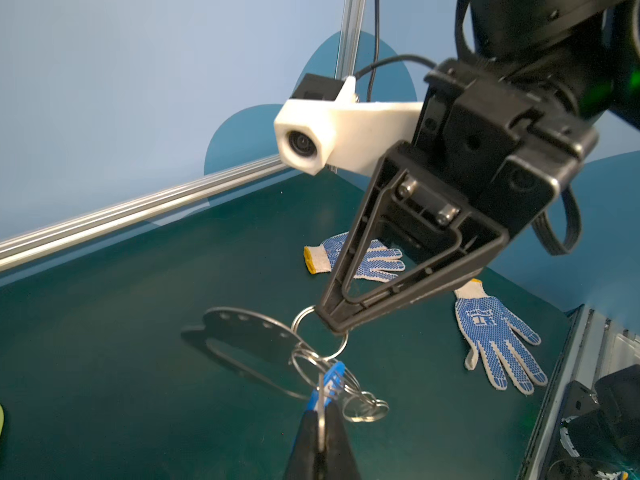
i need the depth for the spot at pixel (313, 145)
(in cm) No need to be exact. 17
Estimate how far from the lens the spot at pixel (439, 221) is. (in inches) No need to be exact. 5
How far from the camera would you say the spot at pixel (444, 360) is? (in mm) 440
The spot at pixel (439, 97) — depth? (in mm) 128
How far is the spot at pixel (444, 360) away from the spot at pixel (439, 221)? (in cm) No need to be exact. 40
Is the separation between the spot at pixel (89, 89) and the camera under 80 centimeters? Yes
